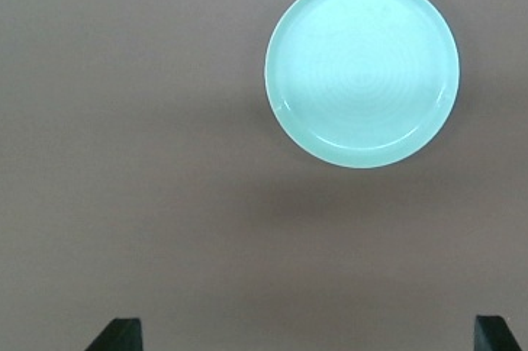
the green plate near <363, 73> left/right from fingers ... Right by 1.1 inches.
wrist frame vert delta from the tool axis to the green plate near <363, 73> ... Up by 2.8 inches.
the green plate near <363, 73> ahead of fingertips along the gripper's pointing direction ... 15.4 inches.
